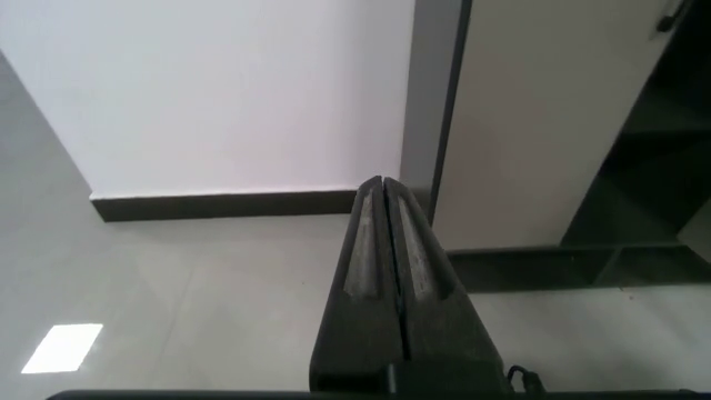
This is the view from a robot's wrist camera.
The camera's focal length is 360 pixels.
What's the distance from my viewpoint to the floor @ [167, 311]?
Somewhere near 657mm.
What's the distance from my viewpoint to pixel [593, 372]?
Somewhere near 592mm.
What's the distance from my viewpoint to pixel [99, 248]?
Somewhere near 768mm.
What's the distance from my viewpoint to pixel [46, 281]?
Somewhere near 706mm.
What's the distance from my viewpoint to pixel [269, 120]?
Somewhere near 693mm.
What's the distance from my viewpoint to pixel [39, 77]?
Somewhere near 608mm.
